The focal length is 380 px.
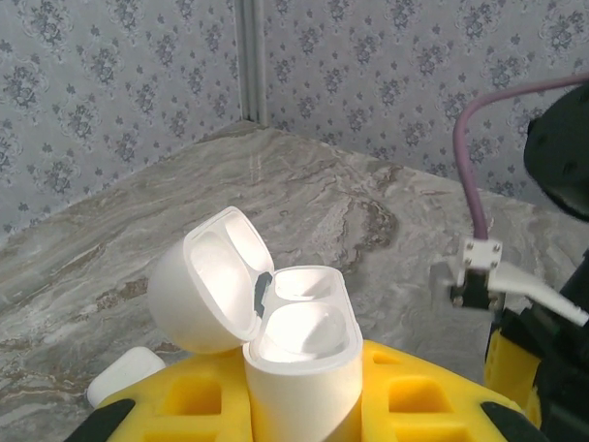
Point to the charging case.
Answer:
[301,364]

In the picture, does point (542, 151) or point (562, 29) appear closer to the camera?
point (542, 151)

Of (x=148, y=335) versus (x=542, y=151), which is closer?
(x=542, y=151)

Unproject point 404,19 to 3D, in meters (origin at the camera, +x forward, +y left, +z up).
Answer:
(0.622, -0.182, 0.332)

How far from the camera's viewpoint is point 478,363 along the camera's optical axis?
1.178 feet

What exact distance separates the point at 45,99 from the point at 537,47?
0.69 m

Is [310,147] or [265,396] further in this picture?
[310,147]

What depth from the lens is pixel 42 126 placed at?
1.634 feet

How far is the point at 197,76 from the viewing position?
701mm

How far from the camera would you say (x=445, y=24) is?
23.38 inches

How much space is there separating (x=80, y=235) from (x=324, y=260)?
318 millimetres

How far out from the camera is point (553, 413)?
0.17 metres

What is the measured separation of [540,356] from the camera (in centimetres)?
19.4

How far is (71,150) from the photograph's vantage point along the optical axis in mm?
542

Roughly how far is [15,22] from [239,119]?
46.1 centimetres

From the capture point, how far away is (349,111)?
75.7 centimetres

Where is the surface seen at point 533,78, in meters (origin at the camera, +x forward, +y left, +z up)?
(0.564, -0.359, 0.215)

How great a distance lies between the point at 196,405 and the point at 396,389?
1.40 inches
